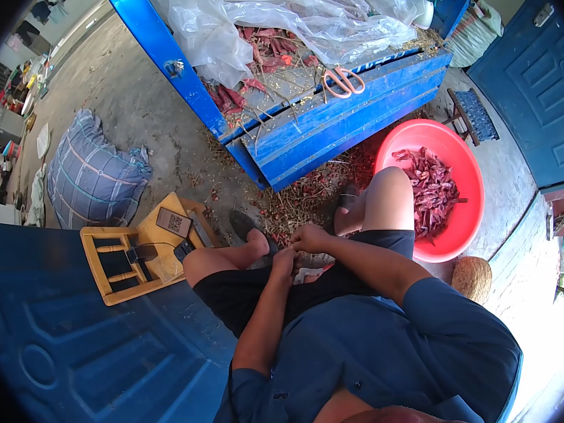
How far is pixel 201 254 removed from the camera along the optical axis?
0.566m

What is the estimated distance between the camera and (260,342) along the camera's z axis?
0.408 meters

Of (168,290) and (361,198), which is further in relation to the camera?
(168,290)

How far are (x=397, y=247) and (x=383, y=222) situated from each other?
74 millimetres

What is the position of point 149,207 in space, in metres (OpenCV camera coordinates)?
(-0.783, -0.019, 1.103)

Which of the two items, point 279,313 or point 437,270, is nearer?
point 279,313

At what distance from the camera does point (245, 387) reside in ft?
0.914

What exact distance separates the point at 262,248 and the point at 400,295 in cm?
61.8

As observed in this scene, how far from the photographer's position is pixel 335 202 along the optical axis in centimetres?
100.3

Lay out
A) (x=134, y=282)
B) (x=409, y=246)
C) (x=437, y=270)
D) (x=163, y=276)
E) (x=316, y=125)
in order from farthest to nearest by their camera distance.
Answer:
(x=437, y=270), (x=163, y=276), (x=134, y=282), (x=316, y=125), (x=409, y=246)

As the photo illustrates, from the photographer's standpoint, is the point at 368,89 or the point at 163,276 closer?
the point at 368,89

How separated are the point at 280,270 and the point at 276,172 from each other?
0.278 metres

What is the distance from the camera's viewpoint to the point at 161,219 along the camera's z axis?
741 mm

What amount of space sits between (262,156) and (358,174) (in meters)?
0.641

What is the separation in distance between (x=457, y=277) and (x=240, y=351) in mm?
1151

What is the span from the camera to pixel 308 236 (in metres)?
0.545

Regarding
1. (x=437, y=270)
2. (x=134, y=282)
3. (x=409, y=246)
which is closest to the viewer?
(x=409, y=246)

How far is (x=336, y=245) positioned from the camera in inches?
19.12

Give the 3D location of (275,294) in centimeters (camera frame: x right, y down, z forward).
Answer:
(-1.6, 19.7, 48.9)

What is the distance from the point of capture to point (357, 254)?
1.458ft

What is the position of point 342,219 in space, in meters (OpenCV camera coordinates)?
(0.237, 0.031, 0.823)

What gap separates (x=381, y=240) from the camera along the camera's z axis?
19.07 inches

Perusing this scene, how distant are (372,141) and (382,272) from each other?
836 millimetres
